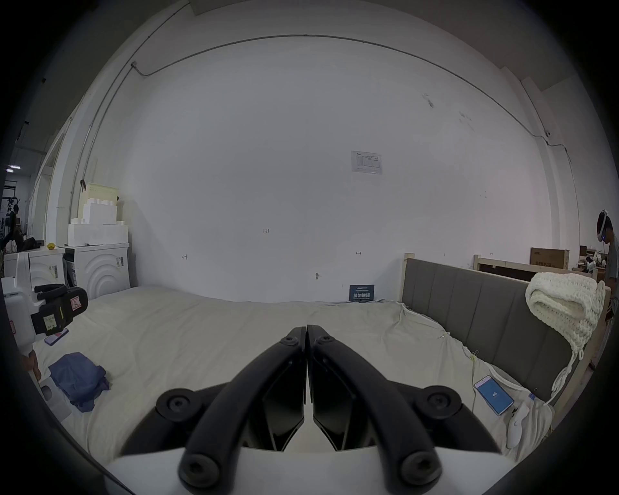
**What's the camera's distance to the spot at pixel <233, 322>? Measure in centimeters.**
79.0 centimetres

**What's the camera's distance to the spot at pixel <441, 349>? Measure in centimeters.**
49.8 centimetres

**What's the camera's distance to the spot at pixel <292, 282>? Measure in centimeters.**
118.3 centimetres

